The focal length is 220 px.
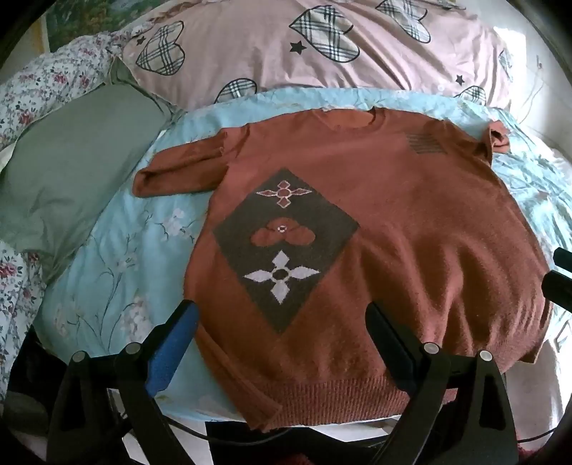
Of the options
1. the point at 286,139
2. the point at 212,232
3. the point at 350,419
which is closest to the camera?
the point at 350,419

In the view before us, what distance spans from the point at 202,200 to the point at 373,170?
0.276m

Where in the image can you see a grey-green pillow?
[71,179]

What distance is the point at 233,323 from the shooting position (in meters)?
0.191

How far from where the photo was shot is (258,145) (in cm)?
38.9

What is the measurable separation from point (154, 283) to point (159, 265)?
2.7 centimetres

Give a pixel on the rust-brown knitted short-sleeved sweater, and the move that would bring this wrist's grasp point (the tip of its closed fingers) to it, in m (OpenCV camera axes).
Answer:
(375, 221), offset (0.114, -0.057, 0.119)

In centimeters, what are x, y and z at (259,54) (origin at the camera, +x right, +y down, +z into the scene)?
(-6.0, -51.9, 45.1)

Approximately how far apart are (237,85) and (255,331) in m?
0.659

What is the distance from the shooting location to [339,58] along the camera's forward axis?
44.8cm

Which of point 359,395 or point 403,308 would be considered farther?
point 403,308

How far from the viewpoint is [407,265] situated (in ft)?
0.647

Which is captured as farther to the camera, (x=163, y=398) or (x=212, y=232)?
(x=212, y=232)

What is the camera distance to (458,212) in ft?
0.745

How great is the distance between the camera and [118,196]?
1.240 feet

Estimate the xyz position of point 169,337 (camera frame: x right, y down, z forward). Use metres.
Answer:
(-0.047, 0.040, 0.077)

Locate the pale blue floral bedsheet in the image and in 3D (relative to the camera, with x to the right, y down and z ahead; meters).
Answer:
(118, 257), at (-0.251, 0.026, 0.272)

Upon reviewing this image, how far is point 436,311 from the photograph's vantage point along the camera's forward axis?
15.9 cm

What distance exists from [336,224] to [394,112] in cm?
38.6

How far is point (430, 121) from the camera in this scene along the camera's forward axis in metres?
0.376
